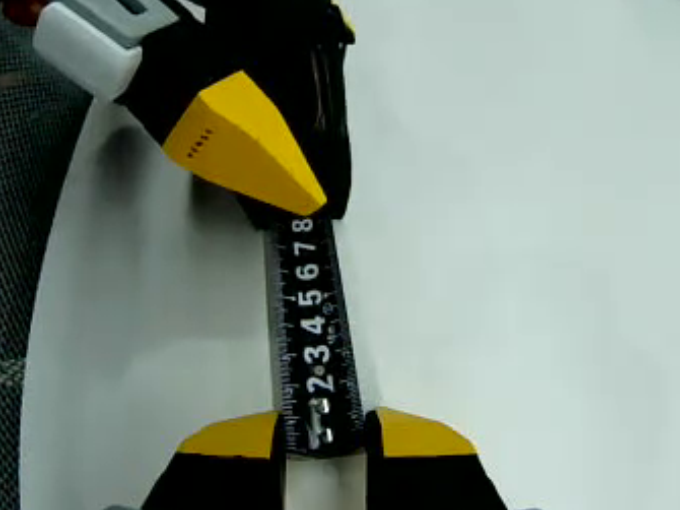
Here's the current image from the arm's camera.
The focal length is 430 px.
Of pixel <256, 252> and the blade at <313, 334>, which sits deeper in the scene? pixel <256, 252>
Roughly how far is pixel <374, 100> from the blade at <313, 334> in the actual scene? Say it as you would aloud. thirteen centimetres
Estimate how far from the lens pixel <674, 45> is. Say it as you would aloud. twenty-three centimetres
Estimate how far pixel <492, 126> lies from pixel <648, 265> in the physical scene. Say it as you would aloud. ten centimetres
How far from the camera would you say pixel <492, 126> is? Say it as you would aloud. nineteen centimetres
